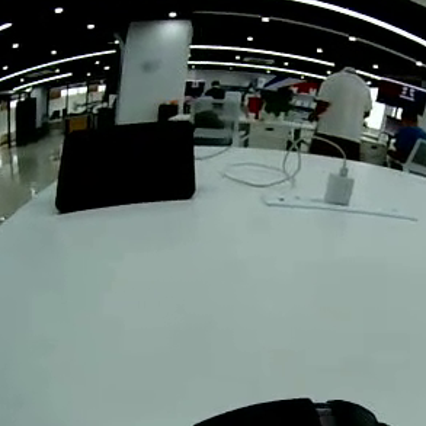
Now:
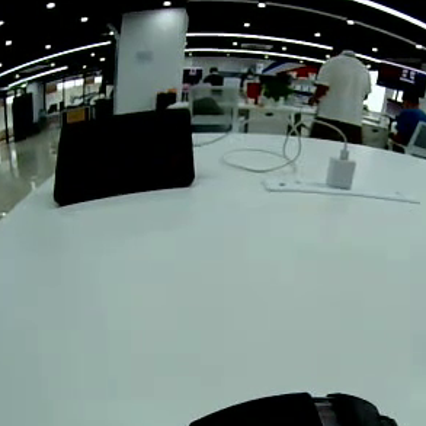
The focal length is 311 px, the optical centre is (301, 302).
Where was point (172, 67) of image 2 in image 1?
[175, 79]
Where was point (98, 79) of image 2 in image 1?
[101, 87]
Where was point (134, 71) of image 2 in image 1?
[137, 82]
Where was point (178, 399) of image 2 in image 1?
[176, 407]
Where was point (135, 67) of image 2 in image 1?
[139, 77]
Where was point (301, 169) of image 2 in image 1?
[300, 184]
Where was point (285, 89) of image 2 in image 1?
[286, 104]
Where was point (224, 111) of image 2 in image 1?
[225, 125]
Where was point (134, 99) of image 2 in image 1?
[136, 109]
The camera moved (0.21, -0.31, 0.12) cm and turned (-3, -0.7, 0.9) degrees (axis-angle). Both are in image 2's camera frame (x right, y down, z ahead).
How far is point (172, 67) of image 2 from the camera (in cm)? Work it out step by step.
In image 1: (175, 79)
Lens distortion: too large to triangulate
Depth by eye ≈ 373.8 cm
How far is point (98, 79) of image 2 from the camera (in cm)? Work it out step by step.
In image 1: (101, 87)
Lens distortion: too large to triangulate
Depth by eye ≈ 352.1 cm
